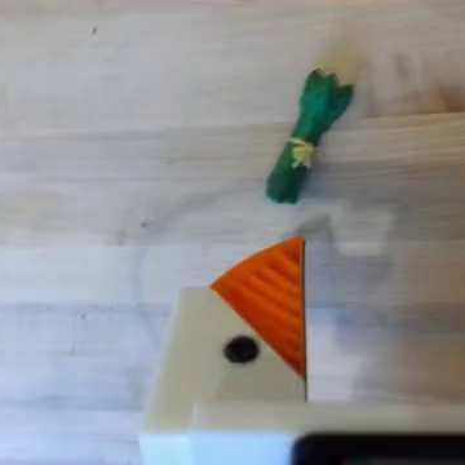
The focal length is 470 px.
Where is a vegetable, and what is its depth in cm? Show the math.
Location: (308, 137)
Endpoints: (273, 201), (336, 75)
Size in pixels = sqrt((336 - 273)^2 + (201 - 75)^2) = 141 px
True size: about 9.7 cm
Depth = focal length * true size / size in pixels = 470 * 9.7 / 141 = 32.3 cm
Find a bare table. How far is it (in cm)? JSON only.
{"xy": [48, 154], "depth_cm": 37.6}
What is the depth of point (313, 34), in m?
0.348
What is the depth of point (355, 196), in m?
0.348
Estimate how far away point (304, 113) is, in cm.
32.8
